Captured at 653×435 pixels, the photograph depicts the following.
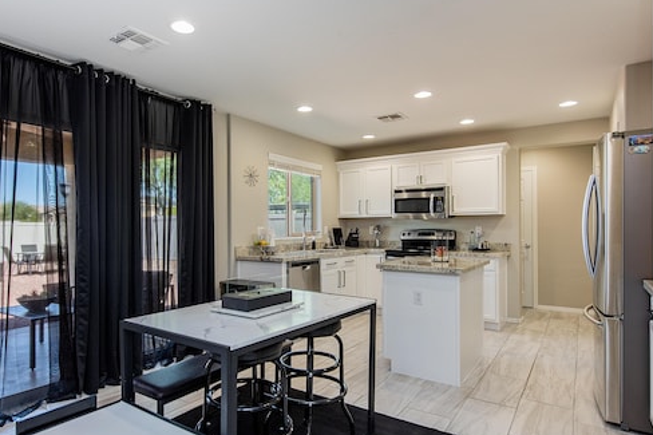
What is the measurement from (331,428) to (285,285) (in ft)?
6.71

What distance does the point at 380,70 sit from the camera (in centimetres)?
337

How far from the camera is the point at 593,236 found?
2.94 meters

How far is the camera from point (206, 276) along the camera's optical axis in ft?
13.2

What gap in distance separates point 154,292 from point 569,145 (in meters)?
5.19

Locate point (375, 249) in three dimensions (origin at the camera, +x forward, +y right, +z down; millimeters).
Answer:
(6119, 702, 478)

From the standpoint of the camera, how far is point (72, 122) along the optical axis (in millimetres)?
2977

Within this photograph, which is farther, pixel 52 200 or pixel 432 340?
pixel 432 340

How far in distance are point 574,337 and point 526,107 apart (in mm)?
2609

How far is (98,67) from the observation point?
10.2 ft

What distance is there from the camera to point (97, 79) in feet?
10.2

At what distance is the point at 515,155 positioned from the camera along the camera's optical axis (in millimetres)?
5546

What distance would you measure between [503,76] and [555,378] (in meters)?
2.55

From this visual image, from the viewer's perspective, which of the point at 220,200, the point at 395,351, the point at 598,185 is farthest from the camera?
the point at 220,200

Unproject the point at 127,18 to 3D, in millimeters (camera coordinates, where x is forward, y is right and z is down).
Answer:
(2407, -1204, -1205)

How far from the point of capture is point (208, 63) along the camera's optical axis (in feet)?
10.3

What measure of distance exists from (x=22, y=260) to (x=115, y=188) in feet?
2.77

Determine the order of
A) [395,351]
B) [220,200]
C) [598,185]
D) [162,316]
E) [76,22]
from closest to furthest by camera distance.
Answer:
[162,316] → [76,22] → [598,185] → [395,351] → [220,200]

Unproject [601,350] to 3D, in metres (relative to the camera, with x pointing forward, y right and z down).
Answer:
(2.93, 1.85, 0.90)

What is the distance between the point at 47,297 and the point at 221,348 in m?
2.02

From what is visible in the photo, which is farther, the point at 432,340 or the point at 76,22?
the point at 432,340

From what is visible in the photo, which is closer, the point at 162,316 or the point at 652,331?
the point at 162,316

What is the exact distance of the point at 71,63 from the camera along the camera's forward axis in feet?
9.81
